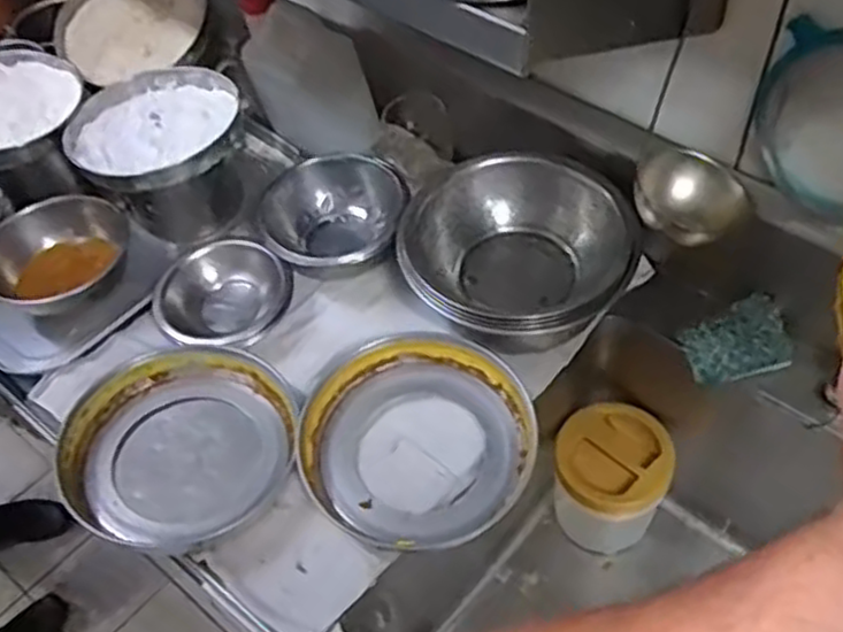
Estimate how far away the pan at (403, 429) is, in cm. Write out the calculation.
Endpoints: (299, 442), (538, 442)
True span: about 24.3 cm
Apparent span = 538 - 299 = 239 px
Focal length: about 830 px
Depth = focal length * true span / apparent span = 830 * 24.3 / 239 = 84.4 cm
